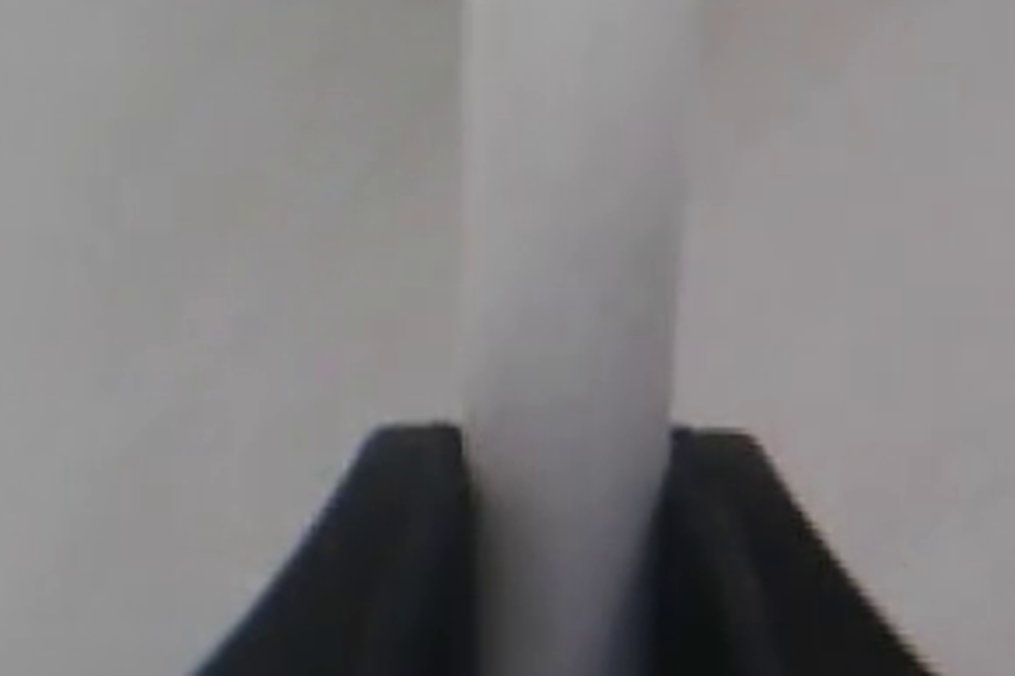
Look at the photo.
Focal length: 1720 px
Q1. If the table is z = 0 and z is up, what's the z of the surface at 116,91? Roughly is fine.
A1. 0mm

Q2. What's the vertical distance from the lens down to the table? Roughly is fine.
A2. 255mm

